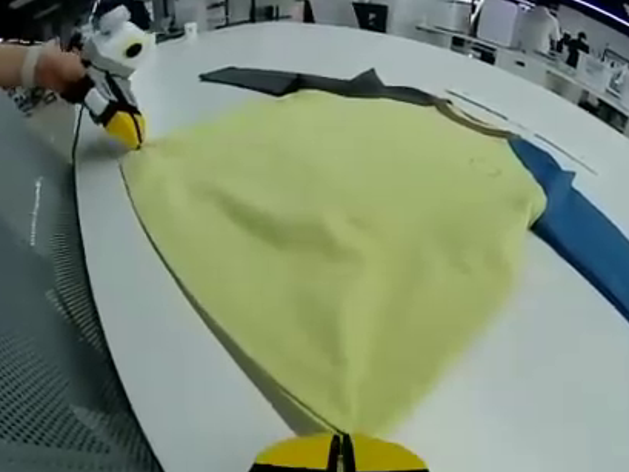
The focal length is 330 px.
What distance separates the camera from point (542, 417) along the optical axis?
0.392 ft

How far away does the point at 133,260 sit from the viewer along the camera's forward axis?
0.689ft

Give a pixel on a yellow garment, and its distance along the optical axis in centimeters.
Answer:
(340, 220), 22.9 centimeters

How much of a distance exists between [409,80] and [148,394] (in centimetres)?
58.7

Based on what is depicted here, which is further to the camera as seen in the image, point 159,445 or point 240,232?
point 240,232

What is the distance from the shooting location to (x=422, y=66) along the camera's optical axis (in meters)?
0.62

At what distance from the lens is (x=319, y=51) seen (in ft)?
2.31

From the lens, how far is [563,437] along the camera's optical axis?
4.27 inches

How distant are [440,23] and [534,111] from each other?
236.9 centimetres

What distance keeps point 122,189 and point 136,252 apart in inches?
4.20

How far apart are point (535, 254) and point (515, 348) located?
0.306 feet

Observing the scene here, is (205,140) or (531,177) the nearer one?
(531,177)

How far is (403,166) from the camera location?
282mm

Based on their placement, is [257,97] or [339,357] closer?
[339,357]

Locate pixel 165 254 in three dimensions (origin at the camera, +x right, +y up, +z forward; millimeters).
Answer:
(-106, -10, 212)

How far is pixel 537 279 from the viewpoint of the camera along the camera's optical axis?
189mm

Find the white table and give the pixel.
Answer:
[595,458]

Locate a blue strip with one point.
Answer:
[625, 280]

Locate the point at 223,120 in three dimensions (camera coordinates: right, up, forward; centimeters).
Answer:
(-11.4, 14.7, 37.8)

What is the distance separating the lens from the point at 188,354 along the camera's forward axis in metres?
0.16
